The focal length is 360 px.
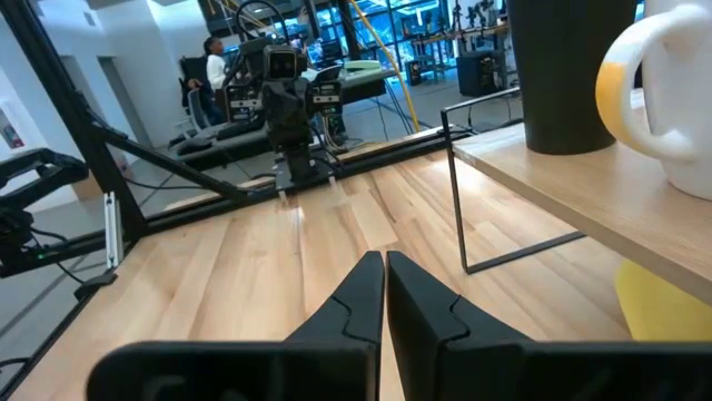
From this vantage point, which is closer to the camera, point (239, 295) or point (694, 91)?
point (694, 91)

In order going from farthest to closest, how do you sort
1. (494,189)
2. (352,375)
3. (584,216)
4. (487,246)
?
(494,189), (487,246), (584,216), (352,375)

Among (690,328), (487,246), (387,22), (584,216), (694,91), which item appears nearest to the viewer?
(694,91)

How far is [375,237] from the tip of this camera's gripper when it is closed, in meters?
0.407

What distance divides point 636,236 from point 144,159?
77.4 cm

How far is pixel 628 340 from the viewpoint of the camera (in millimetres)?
276

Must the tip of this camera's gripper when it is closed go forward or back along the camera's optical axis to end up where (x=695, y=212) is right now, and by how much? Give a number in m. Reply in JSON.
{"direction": "forward", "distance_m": 0.054}

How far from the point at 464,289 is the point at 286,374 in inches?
14.38

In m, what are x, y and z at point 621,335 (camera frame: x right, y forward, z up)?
(0.211, 0.281, -0.104)

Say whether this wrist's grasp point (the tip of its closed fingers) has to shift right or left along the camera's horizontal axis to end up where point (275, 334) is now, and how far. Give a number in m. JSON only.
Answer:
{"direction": "left", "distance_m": 0.093}

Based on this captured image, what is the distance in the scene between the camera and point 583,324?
29.9 centimetres

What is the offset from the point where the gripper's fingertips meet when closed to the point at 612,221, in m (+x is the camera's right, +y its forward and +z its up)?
(0.114, 0.063, 0.010)

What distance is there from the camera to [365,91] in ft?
3.785

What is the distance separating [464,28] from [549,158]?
18.249 ft

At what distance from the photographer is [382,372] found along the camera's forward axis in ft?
1.000

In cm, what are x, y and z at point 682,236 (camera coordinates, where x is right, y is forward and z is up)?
(13.9, 15.1, -1.4)

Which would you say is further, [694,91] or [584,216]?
[584,216]

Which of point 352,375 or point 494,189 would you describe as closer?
point 352,375

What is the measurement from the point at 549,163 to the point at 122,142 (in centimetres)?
71.7

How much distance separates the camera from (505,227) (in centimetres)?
45.8

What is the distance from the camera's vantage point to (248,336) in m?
0.386

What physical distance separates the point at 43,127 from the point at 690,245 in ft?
20.056

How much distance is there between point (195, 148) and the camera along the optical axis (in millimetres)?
1160

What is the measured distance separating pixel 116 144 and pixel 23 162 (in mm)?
314

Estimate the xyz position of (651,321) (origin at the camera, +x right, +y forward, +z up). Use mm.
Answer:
(206, 248, -82)

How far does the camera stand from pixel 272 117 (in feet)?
1.837

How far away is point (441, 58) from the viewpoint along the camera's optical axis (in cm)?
518.8
